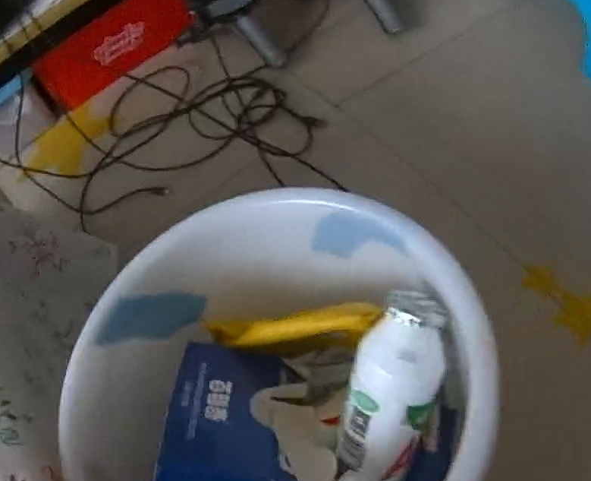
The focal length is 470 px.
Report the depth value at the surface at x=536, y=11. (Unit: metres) Its depth is about 0.707 metres.
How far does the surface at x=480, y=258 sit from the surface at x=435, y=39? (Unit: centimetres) I get 36.2 centimetres.
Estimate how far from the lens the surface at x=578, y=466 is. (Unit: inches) It's 15.0 inches away.
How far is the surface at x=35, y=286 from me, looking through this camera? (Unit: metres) Looks like 0.332 metres.
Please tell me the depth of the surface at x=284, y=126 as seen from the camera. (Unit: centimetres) Roughly 65.0 centimetres from the viewpoint.
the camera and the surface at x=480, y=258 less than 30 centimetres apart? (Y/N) N.
